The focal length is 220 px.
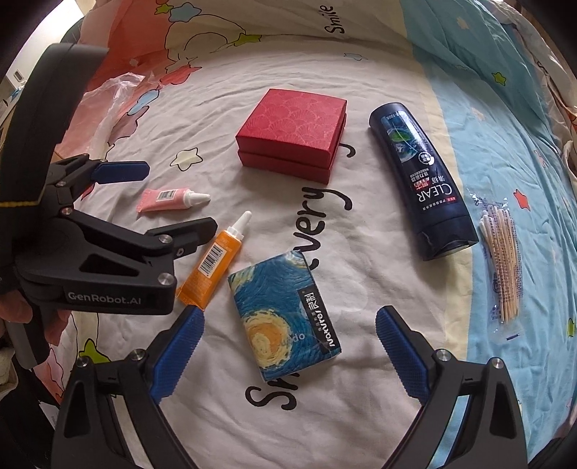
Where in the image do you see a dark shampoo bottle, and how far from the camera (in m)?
[418,176], 0.129 m

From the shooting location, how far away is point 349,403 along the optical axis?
11.2 cm

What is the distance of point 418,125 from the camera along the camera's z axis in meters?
0.14

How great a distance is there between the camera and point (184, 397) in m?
0.12

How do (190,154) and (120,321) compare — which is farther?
(190,154)

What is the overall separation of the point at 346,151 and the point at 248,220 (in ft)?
0.32

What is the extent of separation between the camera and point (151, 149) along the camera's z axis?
19.0cm

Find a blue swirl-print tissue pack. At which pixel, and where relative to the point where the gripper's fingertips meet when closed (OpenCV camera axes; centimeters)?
(285,317), offset (-0.3, 0.0, -2.0)

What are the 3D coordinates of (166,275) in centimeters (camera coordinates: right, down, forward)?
(-5.2, 1.2, 8.3)

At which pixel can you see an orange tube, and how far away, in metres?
(216, 259), 0.134 metres

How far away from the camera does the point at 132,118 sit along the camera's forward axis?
0.733 ft

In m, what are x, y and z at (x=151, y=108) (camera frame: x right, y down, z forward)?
(-0.196, -0.197, 0.223)

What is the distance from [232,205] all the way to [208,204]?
0.065ft

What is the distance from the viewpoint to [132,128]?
212 millimetres

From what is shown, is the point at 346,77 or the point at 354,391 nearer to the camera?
the point at 354,391

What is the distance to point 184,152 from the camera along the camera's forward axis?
0.18 metres

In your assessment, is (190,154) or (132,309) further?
(190,154)

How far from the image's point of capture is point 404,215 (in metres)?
0.15

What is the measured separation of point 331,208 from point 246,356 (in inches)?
4.49

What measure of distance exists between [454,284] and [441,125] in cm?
18.0
